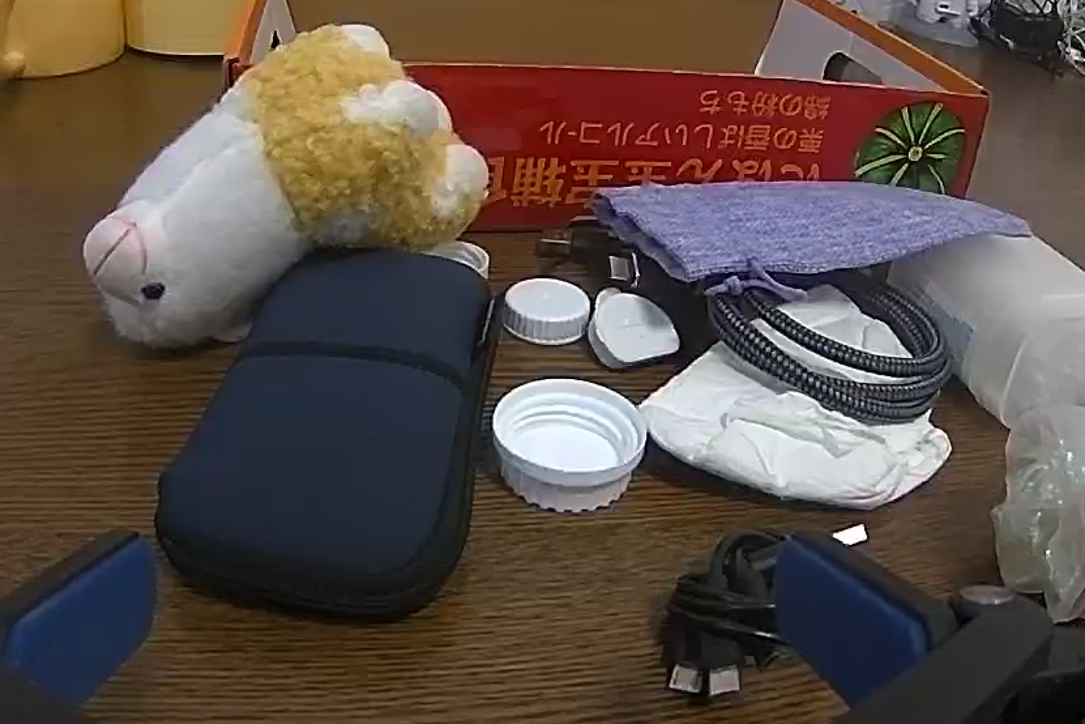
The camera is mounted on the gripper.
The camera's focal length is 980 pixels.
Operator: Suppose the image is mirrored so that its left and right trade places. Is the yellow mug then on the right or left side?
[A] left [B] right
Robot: B
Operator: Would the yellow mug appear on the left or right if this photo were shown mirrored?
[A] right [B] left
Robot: A
